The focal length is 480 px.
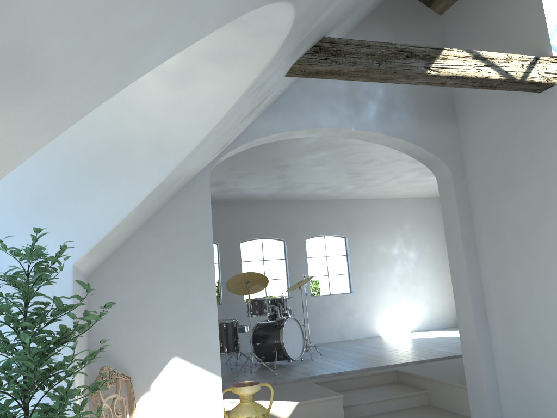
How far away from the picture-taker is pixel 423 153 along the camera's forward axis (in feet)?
16.8

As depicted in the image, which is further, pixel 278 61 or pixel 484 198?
pixel 484 198

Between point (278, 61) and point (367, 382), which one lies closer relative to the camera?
point (278, 61)

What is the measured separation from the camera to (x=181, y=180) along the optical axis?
3637 millimetres

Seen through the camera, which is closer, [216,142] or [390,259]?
[216,142]

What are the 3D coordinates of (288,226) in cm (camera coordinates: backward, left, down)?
(-994, -21, 35)

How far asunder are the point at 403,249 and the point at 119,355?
7960 mm

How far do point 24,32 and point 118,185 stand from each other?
87.0 inches

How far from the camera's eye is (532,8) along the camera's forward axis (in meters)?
4.26

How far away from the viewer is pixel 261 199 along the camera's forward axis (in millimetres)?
9711

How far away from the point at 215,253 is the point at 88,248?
6.74 metres

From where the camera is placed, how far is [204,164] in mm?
3980

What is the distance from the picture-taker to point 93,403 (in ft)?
10.4

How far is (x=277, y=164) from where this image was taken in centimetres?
716

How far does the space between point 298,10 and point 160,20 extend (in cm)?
115

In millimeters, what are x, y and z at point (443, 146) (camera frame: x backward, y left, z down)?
(-5124, -1754, -667)

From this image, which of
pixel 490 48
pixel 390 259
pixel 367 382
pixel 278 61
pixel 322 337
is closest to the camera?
pixel 278 61

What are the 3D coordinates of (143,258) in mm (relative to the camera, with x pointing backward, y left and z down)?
(-3976, 1110, 410)

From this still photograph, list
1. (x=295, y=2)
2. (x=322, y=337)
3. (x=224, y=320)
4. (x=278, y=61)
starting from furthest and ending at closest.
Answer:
1. (x=322, y=337)
2. (x=224, y=320)
3. (x=278, y=61)
4. (x=295, y=2)

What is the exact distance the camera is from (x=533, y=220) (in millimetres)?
4310

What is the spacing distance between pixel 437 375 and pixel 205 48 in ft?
15.7

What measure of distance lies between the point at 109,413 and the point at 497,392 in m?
3.63

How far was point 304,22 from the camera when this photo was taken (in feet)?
7.66
